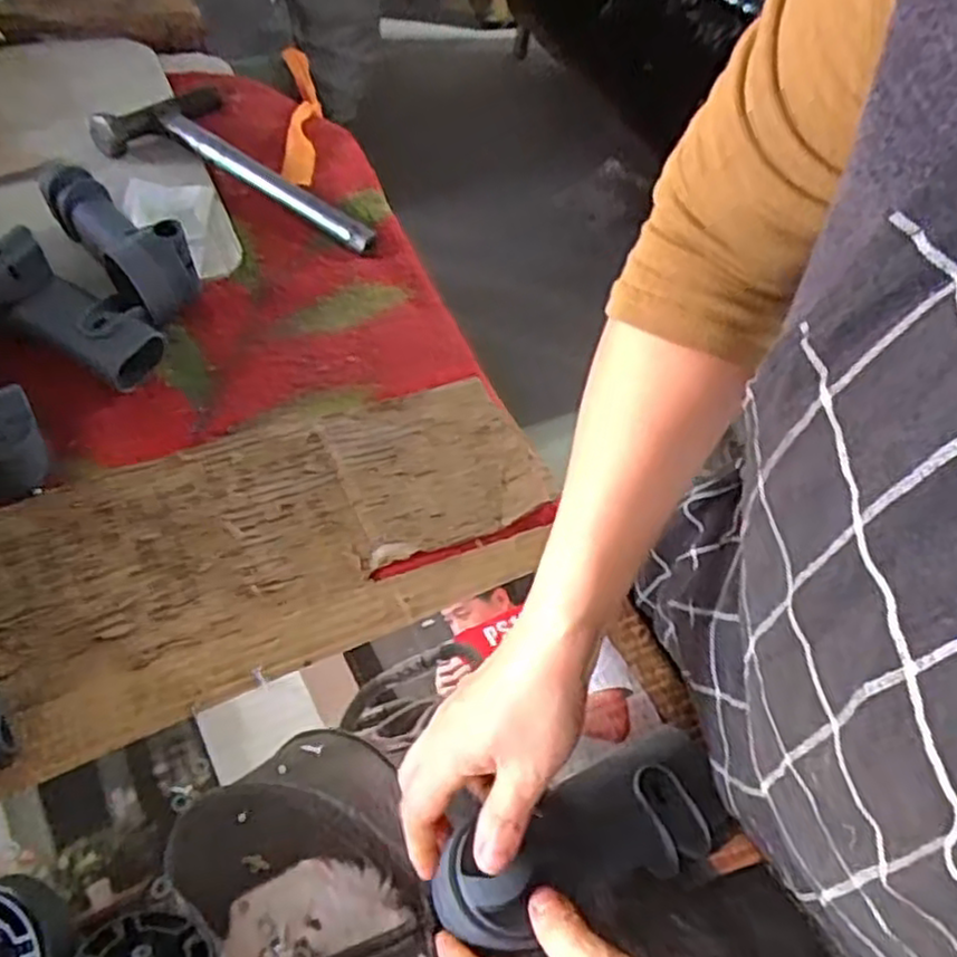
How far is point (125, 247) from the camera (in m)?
0.60
